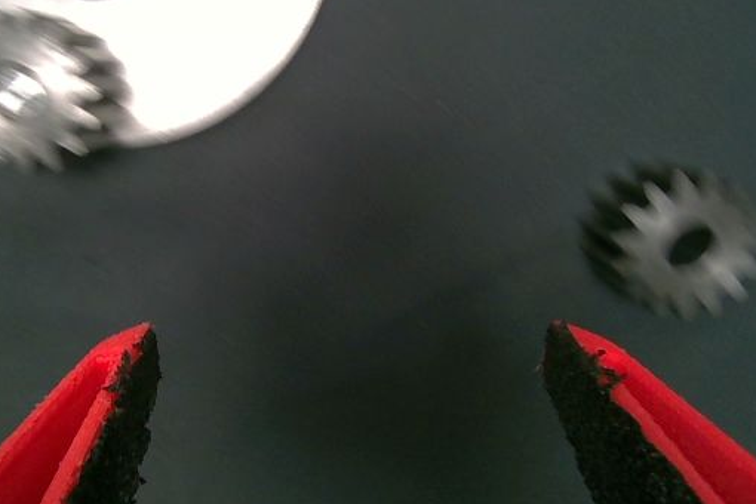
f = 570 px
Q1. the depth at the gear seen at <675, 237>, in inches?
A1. 6.9 inches

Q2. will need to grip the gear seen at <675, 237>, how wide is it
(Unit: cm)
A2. 5.1 centimetres

